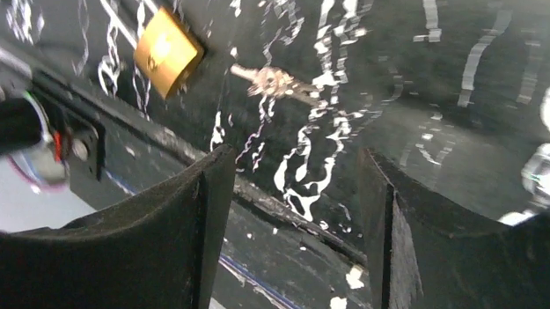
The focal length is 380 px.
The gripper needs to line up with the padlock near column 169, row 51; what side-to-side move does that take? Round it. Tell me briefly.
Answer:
4 inches to the left, roughly.
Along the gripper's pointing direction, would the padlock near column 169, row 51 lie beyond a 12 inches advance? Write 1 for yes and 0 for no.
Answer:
0
